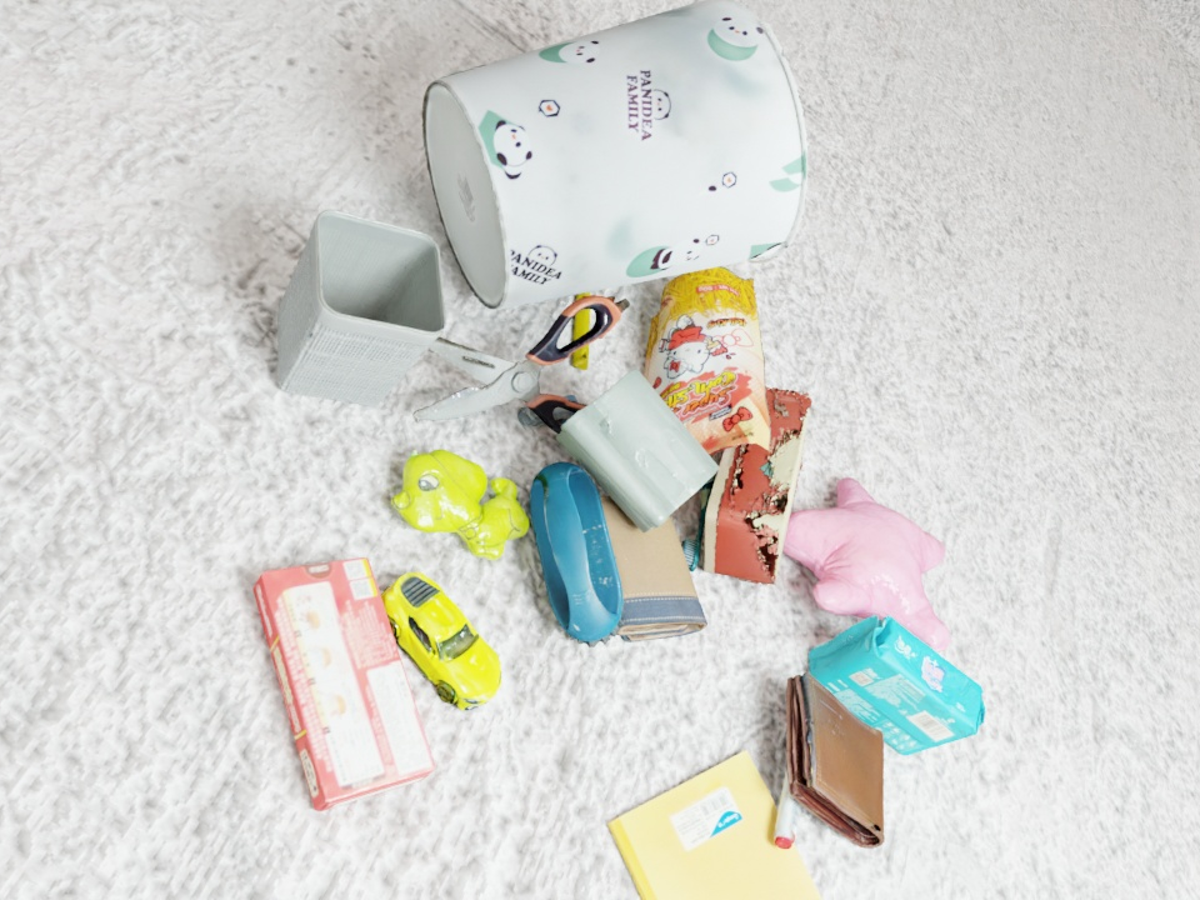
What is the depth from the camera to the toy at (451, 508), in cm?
84.6
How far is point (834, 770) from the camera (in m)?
0.885
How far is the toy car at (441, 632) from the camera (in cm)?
78.2
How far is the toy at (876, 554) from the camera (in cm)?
102.7
